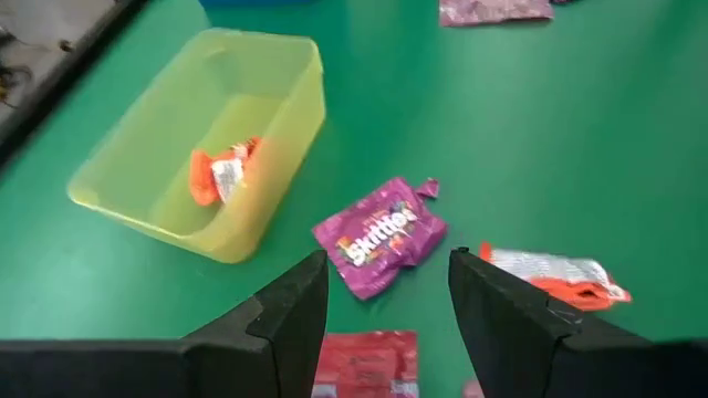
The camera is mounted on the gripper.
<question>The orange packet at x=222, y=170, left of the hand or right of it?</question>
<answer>left</answer>
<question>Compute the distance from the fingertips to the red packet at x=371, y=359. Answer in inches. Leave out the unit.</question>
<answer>5.2</answer>
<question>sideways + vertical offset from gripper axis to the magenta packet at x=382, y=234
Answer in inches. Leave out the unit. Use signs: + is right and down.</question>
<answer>[0.3, 2.0]</answer>
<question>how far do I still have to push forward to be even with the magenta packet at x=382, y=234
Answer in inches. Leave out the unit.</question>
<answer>5.2</answer>
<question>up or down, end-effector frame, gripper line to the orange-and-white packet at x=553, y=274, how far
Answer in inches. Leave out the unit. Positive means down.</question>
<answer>2.3</answer>
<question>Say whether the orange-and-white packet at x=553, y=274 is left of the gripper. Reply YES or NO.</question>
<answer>NO</answer>
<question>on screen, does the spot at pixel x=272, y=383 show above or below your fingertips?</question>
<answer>below</answer>
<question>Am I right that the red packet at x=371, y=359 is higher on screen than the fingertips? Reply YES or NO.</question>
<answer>NO</answer>
